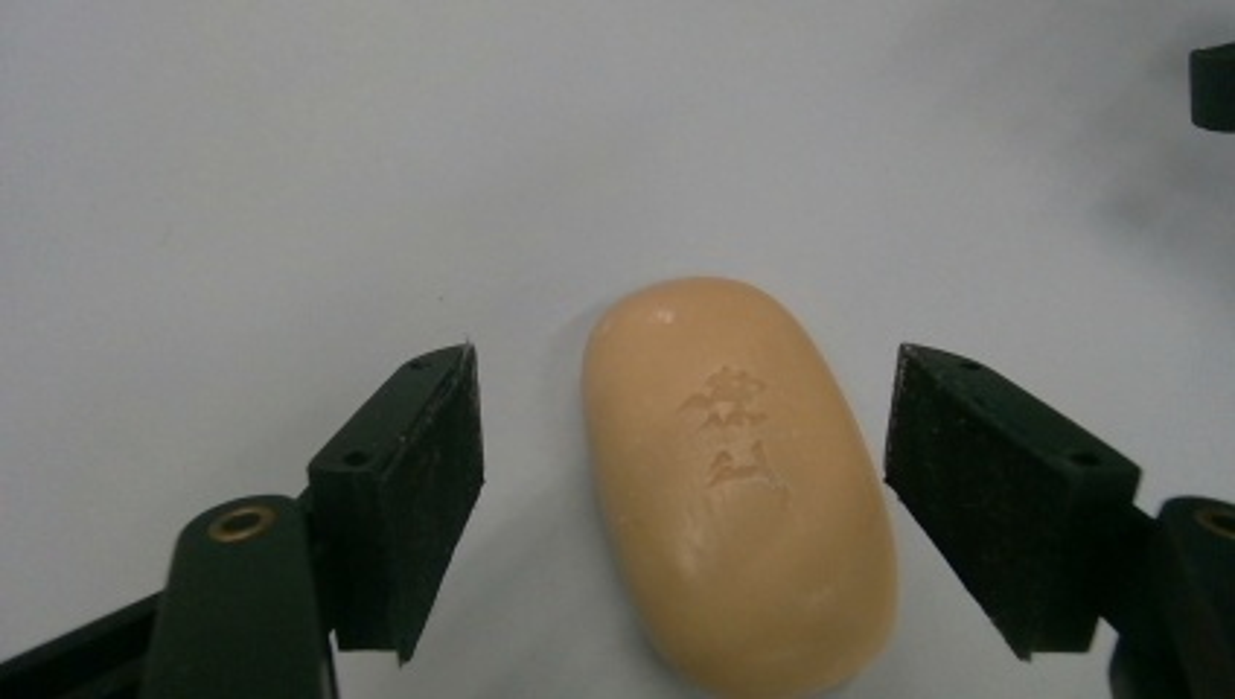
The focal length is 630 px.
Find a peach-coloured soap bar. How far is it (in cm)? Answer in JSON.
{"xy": [735, 473], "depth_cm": 12.1}
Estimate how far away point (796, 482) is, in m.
0.121
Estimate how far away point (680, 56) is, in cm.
22.1
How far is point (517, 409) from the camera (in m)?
0.153
